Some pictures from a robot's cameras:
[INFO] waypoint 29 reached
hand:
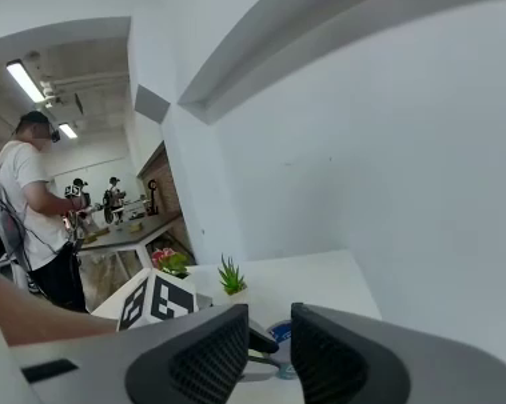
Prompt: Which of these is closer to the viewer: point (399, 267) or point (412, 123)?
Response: Point (412, 123)

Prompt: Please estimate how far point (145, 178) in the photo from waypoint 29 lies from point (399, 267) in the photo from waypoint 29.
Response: 4618 millimetres

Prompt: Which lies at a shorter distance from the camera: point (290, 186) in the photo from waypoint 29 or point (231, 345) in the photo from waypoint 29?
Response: Point (231, 345) in the photo from waypoint 29

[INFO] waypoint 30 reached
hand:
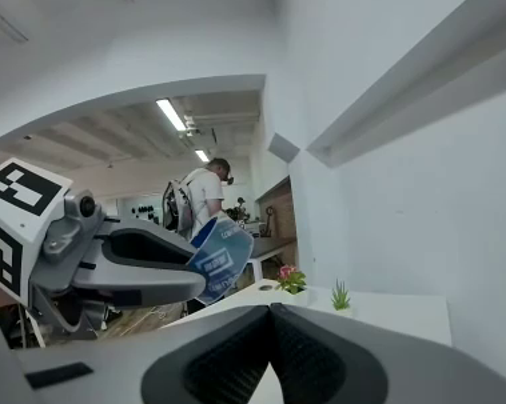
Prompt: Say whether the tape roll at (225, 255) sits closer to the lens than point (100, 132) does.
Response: Yes

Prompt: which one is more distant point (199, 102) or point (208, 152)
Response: Point (208, 152)

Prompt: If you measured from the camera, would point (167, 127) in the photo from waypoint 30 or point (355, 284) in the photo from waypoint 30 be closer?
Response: Point (355, 284) in the photo from waypoint 30

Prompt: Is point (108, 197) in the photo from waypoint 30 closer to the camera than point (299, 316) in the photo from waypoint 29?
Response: No

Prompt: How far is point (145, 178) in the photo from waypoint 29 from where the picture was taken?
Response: 4131 millimetres

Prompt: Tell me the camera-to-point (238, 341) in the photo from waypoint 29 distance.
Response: 94 millimetres

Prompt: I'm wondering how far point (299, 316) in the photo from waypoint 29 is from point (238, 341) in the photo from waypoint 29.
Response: 35 millimetres

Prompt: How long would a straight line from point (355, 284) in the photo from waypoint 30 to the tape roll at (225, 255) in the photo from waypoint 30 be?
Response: 1166 millimetres

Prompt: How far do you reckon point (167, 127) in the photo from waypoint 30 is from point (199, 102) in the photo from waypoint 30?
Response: 1269 millimetres

